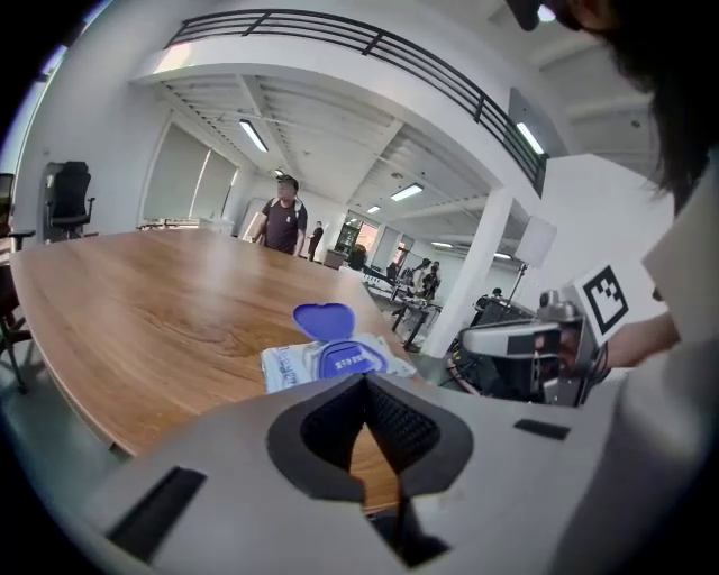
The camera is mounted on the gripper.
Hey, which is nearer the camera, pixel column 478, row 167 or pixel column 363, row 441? Pixel column 363, row 441 is nearer the lens.
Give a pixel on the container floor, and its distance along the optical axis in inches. I can't spot any container floor.
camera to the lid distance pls 10.8 inches, roughly.
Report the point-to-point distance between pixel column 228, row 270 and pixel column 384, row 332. My estimate is 18.5 inches.
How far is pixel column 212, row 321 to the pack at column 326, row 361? ~7.6 inches
